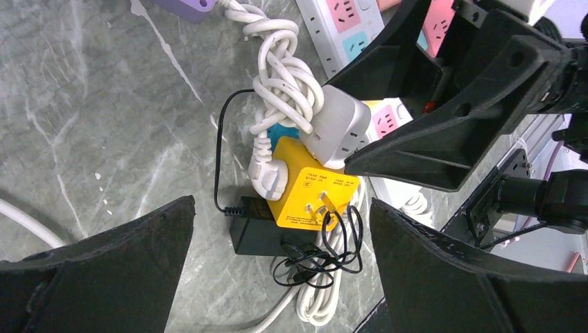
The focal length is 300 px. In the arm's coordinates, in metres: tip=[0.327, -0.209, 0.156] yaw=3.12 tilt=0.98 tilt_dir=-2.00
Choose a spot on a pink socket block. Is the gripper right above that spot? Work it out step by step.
Pink socket block: at (385, 123)
Spot straight below the gripper: (207, 183)
Offset right in the image ≈ 0.190 m
Offset up in the image ≈ 0.065 m
Image right, in the arm's axes = (cos(yaw), sin(yaw)) = (cos(3.12), sin(3.12)) = (-1.000, 0.022)
Image up, in the arm's axes = (-sin(yaw), cos(yaw)) = (-0.022, -1.000)
Move = offset right · image right + offset up · image up = 0.190 · (-1.000, 0.022) + 0.065 · (-0.022, -1.000) = (-0.191, -0.061) m
New position = tip + move = (0.327, -0.209) + (-0.191, -0.061) = (0.136, -0.270) m
Length of the move = √((-0.191)² + (-0.061)²) = 0.201 m
Lined up (within 0.02 m)? 0.201 ≥ 0.02, so no
